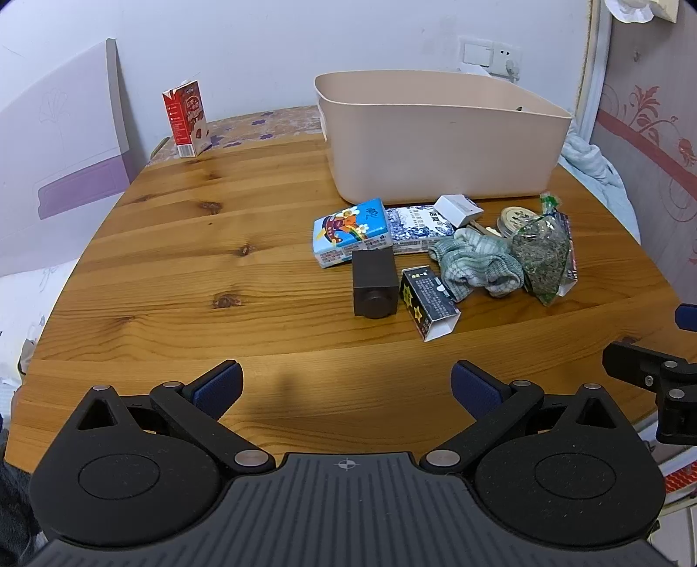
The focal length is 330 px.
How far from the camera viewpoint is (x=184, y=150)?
1.579ft

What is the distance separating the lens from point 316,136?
0.503 meters

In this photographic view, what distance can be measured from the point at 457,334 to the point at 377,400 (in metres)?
0.078

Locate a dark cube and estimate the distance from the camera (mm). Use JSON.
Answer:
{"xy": [375, 283], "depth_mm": 224}

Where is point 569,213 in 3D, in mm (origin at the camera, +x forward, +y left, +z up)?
(337, -283, 93)

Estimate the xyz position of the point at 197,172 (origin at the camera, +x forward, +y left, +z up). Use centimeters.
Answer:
(44.3, 23.3, 17.6)

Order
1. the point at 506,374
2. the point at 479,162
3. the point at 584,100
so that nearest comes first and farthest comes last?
the point at 506,374 < the point at 479,162 < the point at 584,100

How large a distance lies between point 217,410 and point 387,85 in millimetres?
455

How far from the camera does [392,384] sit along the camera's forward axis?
0.205 metres

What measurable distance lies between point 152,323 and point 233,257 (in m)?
0.100

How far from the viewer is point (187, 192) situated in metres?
0.399

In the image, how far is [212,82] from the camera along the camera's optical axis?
577 millimetres

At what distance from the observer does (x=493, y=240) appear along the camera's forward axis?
26.4 centimetres

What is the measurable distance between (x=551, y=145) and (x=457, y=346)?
0.853ft

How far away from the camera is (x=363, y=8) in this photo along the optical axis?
496mm

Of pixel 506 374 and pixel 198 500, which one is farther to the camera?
pixel 506 374

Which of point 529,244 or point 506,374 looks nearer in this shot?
point 506,374

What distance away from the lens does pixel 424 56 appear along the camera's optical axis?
583 mm
